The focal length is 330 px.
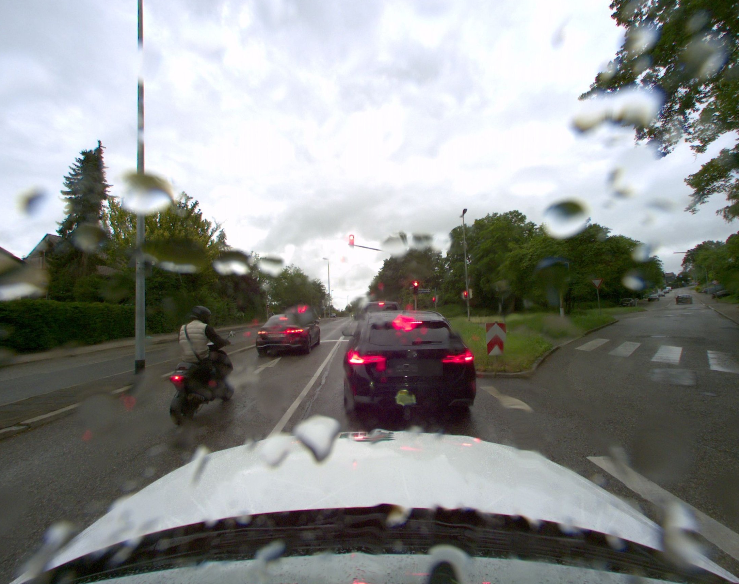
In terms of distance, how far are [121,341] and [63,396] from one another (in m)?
16.6

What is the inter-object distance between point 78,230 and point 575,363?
31466 mm

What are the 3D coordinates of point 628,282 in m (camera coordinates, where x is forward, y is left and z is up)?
(56.46, -43.48, 1.56)

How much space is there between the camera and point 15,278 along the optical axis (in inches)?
806

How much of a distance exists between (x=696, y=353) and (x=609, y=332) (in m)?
6.22

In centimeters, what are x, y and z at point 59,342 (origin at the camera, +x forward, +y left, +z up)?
(1527, 1470, -237)

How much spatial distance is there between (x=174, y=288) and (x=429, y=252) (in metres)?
43.5

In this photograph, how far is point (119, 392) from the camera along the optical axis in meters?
6.03

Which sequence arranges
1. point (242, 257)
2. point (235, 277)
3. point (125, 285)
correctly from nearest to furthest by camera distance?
point (125, 285)
point (235, 277)
point (242, 257)

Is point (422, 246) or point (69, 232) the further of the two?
point (422, 246)

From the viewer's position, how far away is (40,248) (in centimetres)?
3372

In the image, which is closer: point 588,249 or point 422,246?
point 588,249

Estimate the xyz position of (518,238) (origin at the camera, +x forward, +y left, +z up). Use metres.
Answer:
(41.65, -18.43, 6.50)

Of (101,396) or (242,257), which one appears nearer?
(101,396)

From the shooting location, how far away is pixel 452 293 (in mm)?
51245

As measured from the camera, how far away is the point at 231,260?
3759cm

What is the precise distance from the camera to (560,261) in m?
17.3

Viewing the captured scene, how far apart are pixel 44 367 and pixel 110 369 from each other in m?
3.29

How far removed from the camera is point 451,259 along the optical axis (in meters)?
51.1

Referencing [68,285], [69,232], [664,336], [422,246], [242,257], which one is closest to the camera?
[664,336]

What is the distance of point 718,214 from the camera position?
38.8 meters

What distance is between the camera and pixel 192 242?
26026mm

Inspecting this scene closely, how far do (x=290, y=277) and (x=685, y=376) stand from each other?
7013 cm
